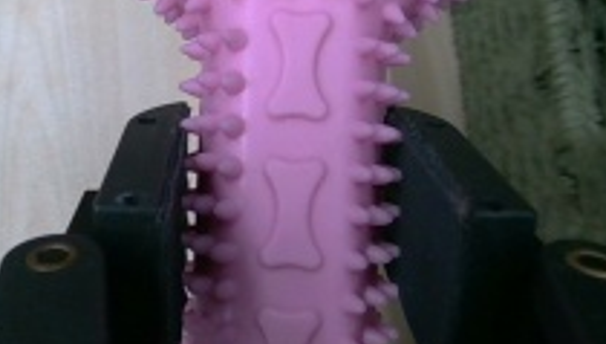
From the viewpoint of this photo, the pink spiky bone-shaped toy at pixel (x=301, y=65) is 2.9 inches away.
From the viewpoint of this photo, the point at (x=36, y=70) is 9.2 inches away.
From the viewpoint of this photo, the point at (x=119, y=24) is 9.3 inches away.
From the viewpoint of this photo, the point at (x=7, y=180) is 9.1 inches away.
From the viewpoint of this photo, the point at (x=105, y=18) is 9.3 inches away.
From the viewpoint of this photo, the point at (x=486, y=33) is 8.4 inches away.
